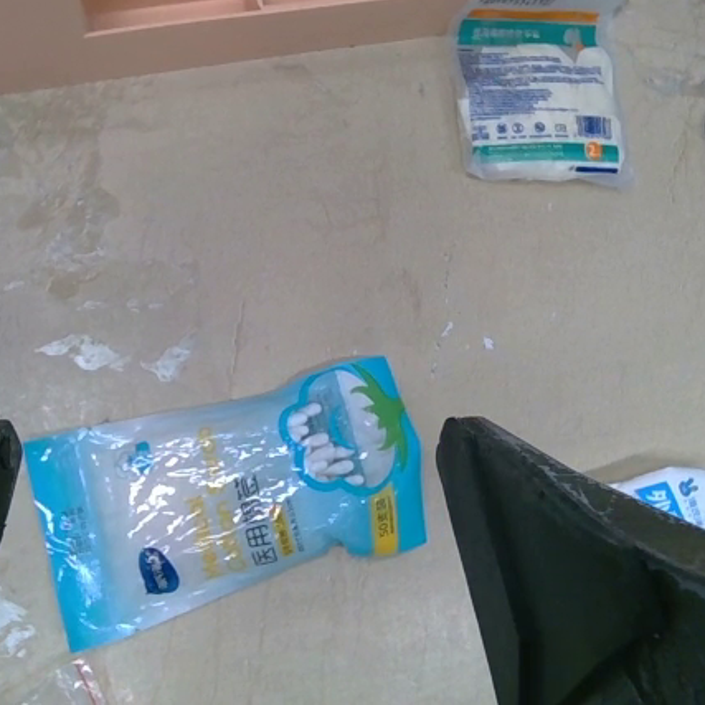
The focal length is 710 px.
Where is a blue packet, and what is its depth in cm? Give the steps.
Location: (223, 515)
Opposite edges: (46, 547), (420, 455)
Span in the image = sqrt((420 - 46)^2 + (547 - 455)^2) = 385 px
Physical span ≈ 17.3 cm
Distance = focal length * physical span / span in the image = 710 * 17.3 / 385 = 31.9 cm
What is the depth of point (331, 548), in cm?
33.1
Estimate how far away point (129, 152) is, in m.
0.350
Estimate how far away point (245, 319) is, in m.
0.343
